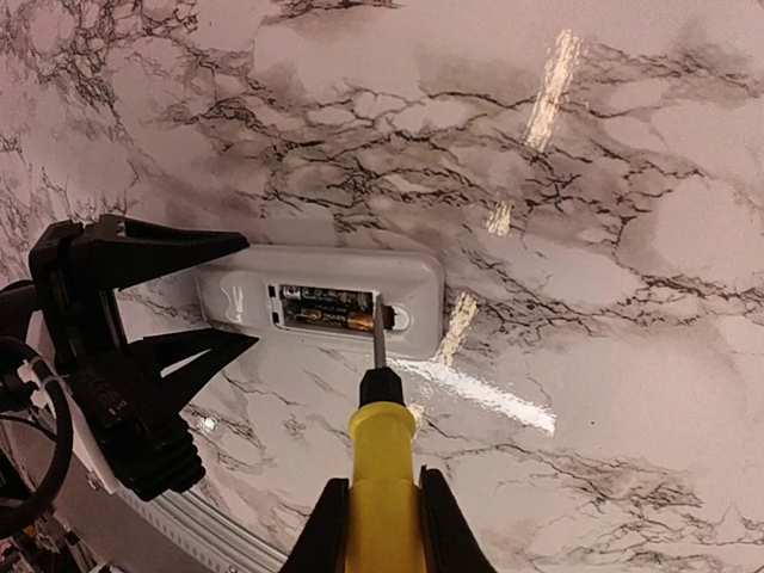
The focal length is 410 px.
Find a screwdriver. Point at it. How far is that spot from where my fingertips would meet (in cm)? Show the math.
Where the fingertips would meet: at (381, 489), depth ≈ 9.4 cm
Screwdriver: at (386, 543), depth ≈ 7.0 cm
Ahead = object depth - fingertip depth = 7.0 - 9.4 = -2.4 cm
Right of the fingertips ≈ 0.0 cm
Down from the fingertips ≈ 0.0 cm
Total distance = sqrt(ahead^2 + right^2 + down^2) = sqrt((-2.4)^2 + 0.0^2 + 0.0^2) = 2.4 cm
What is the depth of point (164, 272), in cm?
16.2
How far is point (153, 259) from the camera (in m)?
0.157
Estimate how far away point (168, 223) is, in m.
0.235
